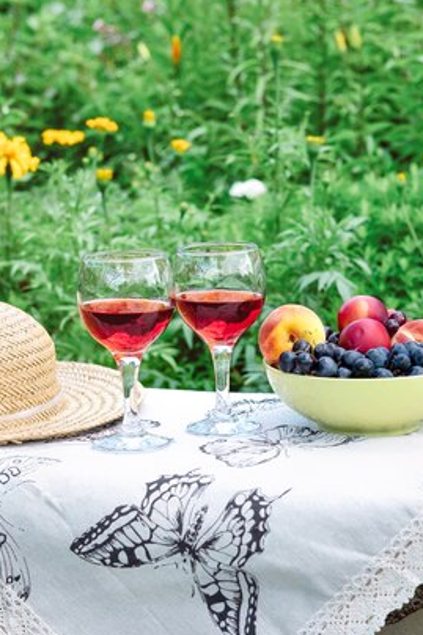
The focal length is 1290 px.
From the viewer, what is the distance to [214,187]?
415 centimetres

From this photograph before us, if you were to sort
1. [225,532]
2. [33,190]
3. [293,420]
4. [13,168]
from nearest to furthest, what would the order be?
[225,532] < [293,420] < [13,168] < [33,190]

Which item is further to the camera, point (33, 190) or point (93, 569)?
point (33, 190)

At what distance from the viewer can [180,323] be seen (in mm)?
3316

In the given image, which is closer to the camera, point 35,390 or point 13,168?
point 35,390

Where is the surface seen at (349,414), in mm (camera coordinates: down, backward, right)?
(125, -1670, 179)

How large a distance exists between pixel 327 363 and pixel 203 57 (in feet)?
9.99

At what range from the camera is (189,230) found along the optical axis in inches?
136

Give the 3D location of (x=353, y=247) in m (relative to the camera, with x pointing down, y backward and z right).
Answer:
(-0.19, -3.48, 0.38)

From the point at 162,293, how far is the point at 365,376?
287mm

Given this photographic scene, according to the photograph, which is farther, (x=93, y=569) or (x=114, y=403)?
(x=114, y=403)

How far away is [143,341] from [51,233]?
69.1 inches

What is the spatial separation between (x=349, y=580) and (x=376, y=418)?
0.24m

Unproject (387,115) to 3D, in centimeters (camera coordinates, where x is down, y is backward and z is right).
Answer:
(-71, -455, 62)

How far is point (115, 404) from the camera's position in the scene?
1918 mm

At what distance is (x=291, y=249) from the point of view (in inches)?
128

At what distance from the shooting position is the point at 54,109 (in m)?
5.14

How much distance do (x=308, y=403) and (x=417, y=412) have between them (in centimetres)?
14

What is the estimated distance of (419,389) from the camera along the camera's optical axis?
5.41 feet

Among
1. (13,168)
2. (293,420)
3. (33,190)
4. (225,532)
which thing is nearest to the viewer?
(225,532)

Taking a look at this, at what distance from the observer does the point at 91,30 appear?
5581 millimetres

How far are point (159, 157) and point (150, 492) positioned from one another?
316 cm

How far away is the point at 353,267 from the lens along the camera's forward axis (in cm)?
323
